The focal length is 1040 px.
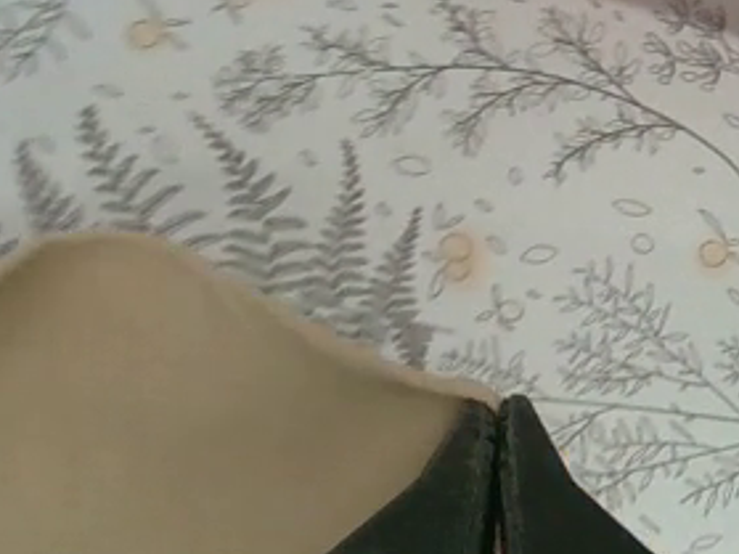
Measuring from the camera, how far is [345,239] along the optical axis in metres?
0.301

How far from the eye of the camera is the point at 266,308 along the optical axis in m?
0.297

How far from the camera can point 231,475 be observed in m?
0.291

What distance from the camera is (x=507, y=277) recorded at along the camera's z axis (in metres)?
0.302

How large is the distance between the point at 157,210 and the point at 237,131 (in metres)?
0.031

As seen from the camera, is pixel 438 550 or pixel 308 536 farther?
pixel 308 536

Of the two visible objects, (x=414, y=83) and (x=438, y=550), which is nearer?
(x=438, y=550)

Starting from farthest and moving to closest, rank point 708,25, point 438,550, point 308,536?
1. point 708,25
2. point 308,536
3. point 438,550

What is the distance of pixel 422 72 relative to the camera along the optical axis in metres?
0.305

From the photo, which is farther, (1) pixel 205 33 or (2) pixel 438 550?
(1) pixel 205 33

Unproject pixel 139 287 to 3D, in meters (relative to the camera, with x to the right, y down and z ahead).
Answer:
(-0.063, 0.003, 0.298)

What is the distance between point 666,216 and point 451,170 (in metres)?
0.066

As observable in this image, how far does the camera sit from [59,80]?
0.987 ft

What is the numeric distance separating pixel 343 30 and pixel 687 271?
0.406 ft

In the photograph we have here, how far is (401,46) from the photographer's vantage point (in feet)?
1.003

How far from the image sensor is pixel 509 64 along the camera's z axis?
1.005ft

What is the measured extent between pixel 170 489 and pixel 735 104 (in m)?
0.199

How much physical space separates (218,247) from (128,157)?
35 millimetres

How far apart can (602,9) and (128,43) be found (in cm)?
13.8

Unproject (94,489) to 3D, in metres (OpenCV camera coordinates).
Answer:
(-0.073, 0.057, 0.290)

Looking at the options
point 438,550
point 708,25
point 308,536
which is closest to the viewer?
point 438,550

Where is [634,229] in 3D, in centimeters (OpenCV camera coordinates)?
(7.9, -1.4, 30.4)

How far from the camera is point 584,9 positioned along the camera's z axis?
309 mm
